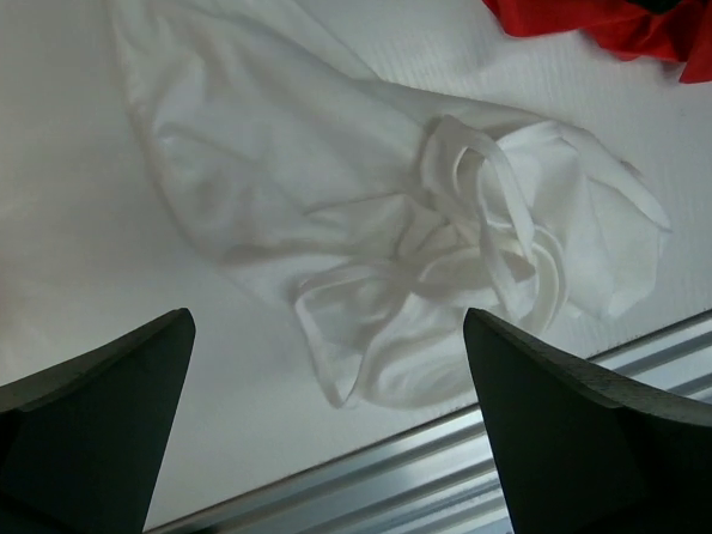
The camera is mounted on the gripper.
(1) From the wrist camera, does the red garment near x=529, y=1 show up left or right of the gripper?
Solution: Right.
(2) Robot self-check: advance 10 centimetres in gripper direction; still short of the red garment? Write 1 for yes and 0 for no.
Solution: 1
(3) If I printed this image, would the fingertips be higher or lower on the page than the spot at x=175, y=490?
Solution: Higher.
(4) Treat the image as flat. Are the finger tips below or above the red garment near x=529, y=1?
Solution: Below.
